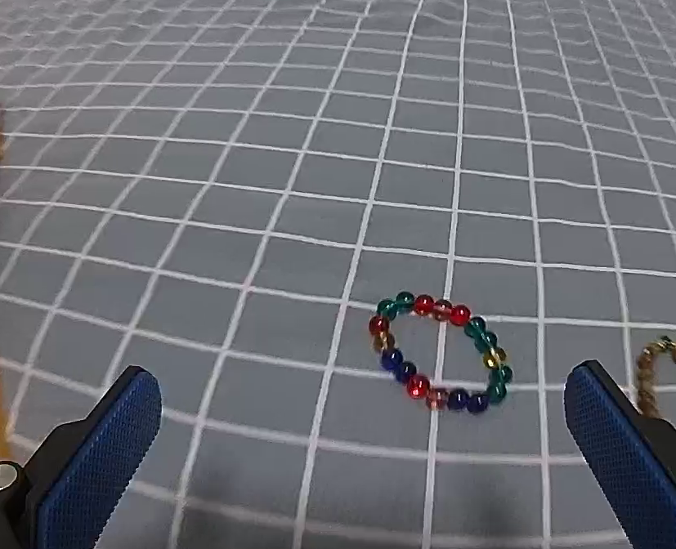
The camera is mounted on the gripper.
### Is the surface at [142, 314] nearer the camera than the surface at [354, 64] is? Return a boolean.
True

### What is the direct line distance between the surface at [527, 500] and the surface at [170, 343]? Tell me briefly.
Around 17.6 cm.

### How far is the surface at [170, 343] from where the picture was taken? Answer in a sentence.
The depth is 23.2 cm.

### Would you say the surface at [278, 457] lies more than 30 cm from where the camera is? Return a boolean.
False

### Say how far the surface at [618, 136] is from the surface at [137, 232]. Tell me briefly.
Somewhere around 35.1 cm.

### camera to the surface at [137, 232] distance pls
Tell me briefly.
Looks like 27.4 cm.

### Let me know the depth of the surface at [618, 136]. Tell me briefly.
33.9 cm from the camera.

